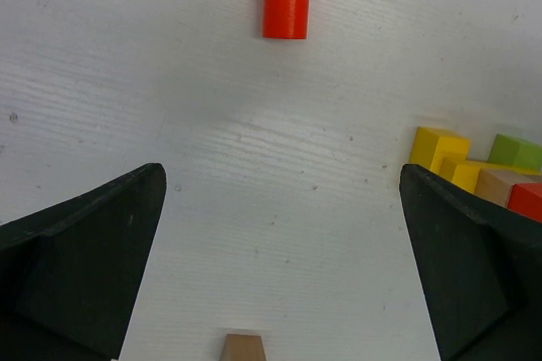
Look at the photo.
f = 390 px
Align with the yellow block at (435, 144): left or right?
right
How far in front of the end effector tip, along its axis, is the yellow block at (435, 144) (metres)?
approximately 0.076 metres
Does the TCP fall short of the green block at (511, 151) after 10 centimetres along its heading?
nope
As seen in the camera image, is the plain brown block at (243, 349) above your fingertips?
nope
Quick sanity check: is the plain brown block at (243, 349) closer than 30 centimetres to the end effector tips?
yep
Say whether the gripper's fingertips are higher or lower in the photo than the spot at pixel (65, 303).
higher
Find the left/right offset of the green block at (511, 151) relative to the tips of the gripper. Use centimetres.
right 15.6 centimetres
